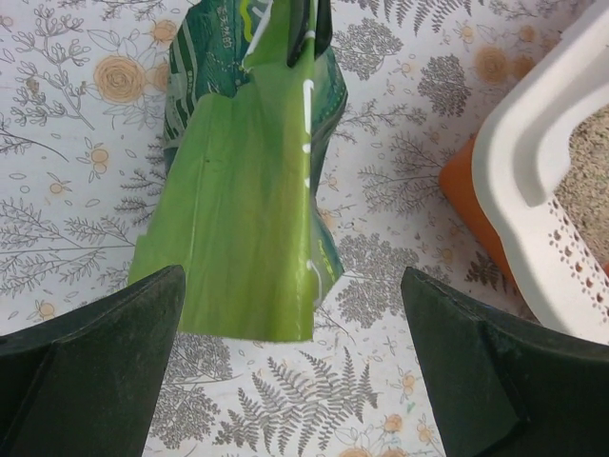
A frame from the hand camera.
<question>From the tips of the fingers, how far forward along the approach axis is the black clip near (297, 24) in meters? Roughly is fine. Reply in plain English.</question>
<answer>In the pointing direction, the distance still to close between the jaws and the black clip near (297, 24) is 0.08 m.</answer>
